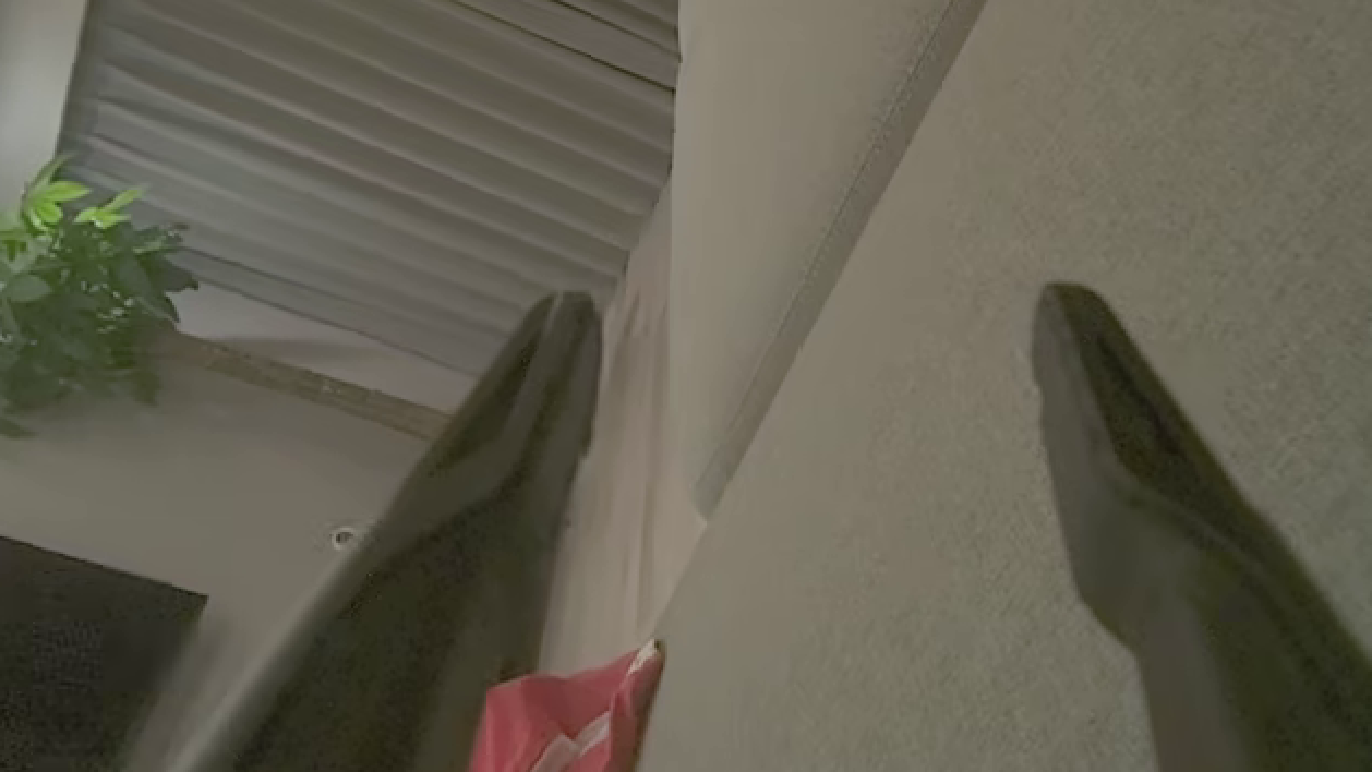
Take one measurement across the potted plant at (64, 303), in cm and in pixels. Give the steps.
Physical size ≈ 64.6 cm
Edges: (16, 205), (109, 392)
Apparent size = √((109 - 16)² + (392 - 205)²) = 209 px
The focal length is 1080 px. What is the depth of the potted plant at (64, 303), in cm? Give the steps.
Depth = focal length · physical size / apparent size = 1080 · 64.6 / 209 = 333.8 cm
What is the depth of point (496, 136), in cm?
405.4
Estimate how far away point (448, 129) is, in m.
4.03
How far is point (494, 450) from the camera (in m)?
0.09
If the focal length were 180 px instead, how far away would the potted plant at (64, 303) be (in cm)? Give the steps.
Depth = focal length · physical size / apparent size = 180 · 64.6 / 209 = 55.6 cm
